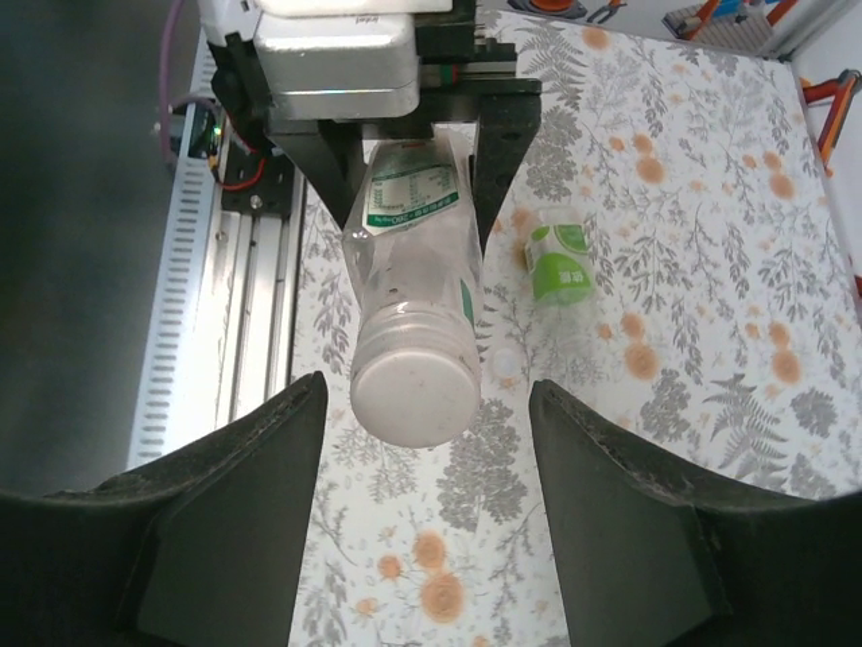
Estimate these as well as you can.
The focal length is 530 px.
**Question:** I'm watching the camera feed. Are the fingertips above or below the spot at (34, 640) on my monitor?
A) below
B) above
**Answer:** B) above

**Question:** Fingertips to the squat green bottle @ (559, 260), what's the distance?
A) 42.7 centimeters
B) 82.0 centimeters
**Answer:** A) 42.7 centimeters

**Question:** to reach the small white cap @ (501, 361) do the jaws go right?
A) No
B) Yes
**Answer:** B) Yes

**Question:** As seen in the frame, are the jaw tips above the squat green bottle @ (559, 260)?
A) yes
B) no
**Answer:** B) no

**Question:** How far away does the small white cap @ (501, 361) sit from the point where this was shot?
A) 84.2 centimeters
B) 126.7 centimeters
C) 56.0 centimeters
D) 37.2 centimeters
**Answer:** C) 56.0 centimeters

